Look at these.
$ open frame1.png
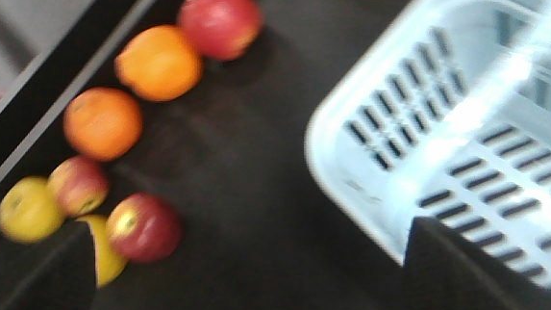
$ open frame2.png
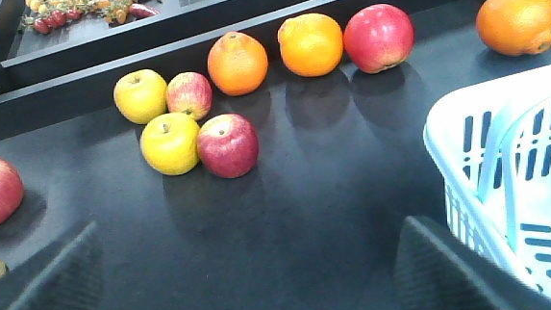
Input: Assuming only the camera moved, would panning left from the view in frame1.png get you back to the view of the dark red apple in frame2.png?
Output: yes
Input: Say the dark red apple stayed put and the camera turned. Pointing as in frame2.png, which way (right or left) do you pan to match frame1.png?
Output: right
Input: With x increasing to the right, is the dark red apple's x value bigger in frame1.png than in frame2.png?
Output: no
